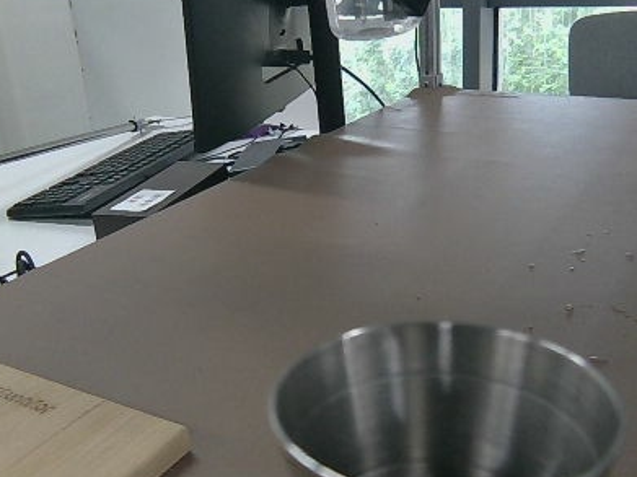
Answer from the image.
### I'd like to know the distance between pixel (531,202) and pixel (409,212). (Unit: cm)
13.1 cm

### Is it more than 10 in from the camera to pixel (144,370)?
Yes

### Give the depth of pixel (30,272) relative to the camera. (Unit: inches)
27.6 in

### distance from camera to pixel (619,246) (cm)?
66.4 cm

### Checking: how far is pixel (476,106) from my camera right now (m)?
1.223 m

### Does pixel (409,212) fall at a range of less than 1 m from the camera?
Yes

